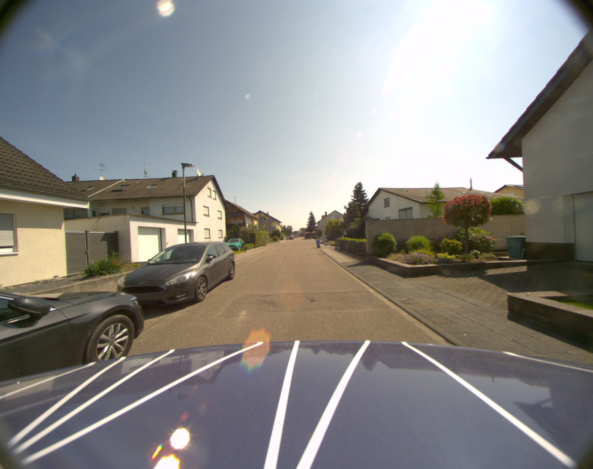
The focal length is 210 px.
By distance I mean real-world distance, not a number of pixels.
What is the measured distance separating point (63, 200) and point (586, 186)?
16852 mm

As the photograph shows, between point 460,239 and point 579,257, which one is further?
point 460,239

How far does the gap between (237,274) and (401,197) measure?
72.1ft

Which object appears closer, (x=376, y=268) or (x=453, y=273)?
(x=453, y=273)

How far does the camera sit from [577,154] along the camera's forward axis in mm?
6215

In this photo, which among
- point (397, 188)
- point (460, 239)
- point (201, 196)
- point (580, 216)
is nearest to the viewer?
point (580, 216)

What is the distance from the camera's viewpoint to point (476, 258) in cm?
815

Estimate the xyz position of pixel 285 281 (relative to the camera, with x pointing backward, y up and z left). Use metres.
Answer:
(-7.64, -1.62, 0.46)

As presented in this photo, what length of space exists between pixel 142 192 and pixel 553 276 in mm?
31861

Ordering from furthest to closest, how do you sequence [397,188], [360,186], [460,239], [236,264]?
1. [360,186]
2. [397,188]
3. [236,264]
4. [460,239]

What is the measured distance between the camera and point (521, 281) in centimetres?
573

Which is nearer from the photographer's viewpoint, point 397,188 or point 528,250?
point 528,250

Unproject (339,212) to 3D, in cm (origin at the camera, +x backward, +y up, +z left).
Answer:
(-7918, 923, -1602)

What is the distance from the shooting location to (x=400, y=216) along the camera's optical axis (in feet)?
83.6

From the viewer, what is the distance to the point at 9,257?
6572mm

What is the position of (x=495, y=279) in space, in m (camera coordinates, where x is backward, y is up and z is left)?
(-6.06, -1.24, -5.75)

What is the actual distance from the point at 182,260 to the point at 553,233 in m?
12.2

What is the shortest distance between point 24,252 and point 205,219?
64.0 ft

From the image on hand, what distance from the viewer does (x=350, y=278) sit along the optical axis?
310 inches

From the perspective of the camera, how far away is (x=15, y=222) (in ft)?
22.0

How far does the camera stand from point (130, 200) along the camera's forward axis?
22900 mm

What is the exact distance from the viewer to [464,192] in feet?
92.1

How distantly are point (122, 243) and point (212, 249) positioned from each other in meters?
7.26
